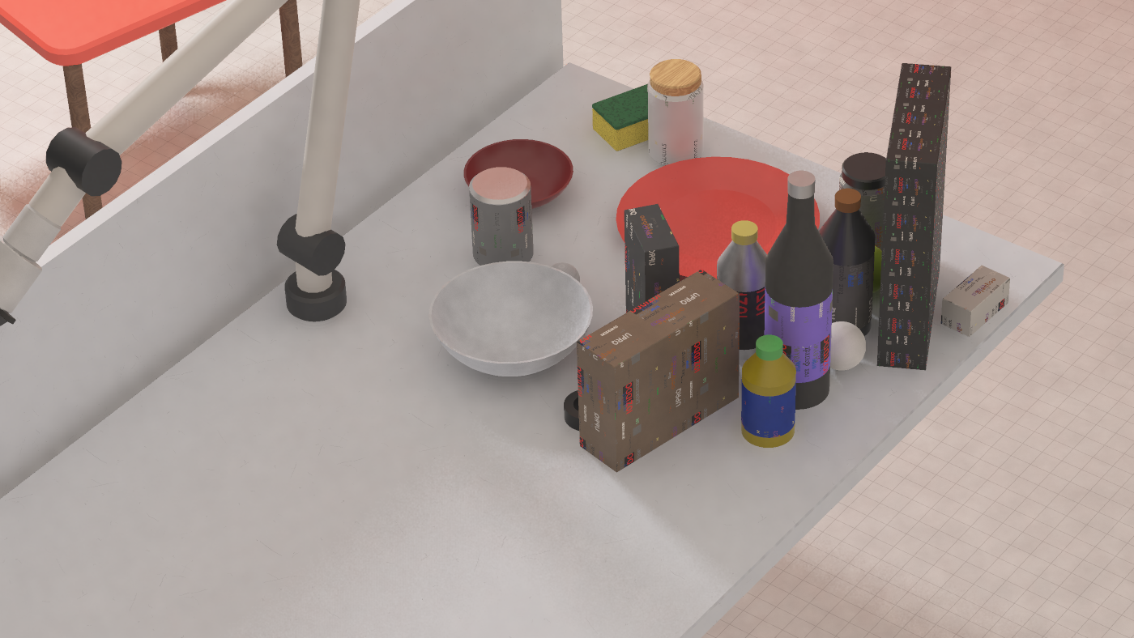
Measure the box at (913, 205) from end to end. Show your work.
Actual size ≈ 35.1 cm
Edge pixels: (904, 367), (921, 64)
Apparent size = √((921 − 904)² + (367 − 64)²) = 303 px
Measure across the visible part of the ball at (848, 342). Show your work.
Actual size ≈ 5.3 cm
Edge pixels: (847, 369), (849, 323)
Apparent size = √((849 − 847)² + (369 − 323)²) = 46 px
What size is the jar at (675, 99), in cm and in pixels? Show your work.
Actual size ≈ 12.9 cm
Edge pixels: (675, 59), (675, 161)
Apparent size = 161 − 59 = 102 px
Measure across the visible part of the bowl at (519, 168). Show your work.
Actual size ≈ 12.5 cm
Edge pixels: (475, 153), (567, 185)
Apparent size = √((567 − 475)² + (185 − 153)²) = 97 px
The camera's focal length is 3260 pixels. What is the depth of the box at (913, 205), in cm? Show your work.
Distance = focal length × actual size ÷ apparent size = 3260 × 35.1 ÷ 303 = 377.6 cm
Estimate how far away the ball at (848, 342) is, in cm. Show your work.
Distance = focal length × actual size ÷ apparent size = 3260 × 5.3 ÷ 46 = 375.6 cm
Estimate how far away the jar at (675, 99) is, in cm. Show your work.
Distance = focal length × actual size ÷ apparent size = 3260 × 12.9 ÷ 102 = 412.3 cm
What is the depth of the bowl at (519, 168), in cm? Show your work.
Distance = focal length × actual size ÷ apparent size = 3260 × 12.5 ÷ 97 = 420.1 cm
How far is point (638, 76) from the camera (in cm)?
546.1
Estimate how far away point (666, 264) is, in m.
3.73
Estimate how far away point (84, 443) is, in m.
3.72
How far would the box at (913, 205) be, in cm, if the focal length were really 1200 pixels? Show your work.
Distance = focal length × actual size ÷ apparent size = 1200 × 35.1 ÷ 303 = 139.0 cm
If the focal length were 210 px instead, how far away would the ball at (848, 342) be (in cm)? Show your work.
Distance = focal length × actual size ÷ apparent size = 210 × 5.3 ÷ 46 = 24.2 cm
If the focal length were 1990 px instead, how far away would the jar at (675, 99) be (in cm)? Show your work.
Distance = focal length × actual size ÷ apparent size = 1990 × 12.9 ÷ 102 = 251.7 cm
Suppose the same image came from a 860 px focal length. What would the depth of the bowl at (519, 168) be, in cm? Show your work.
Distance = focal length × actual size ÷ apparent size = 860 × 12.5 ÷ 97 = 110.8 cm
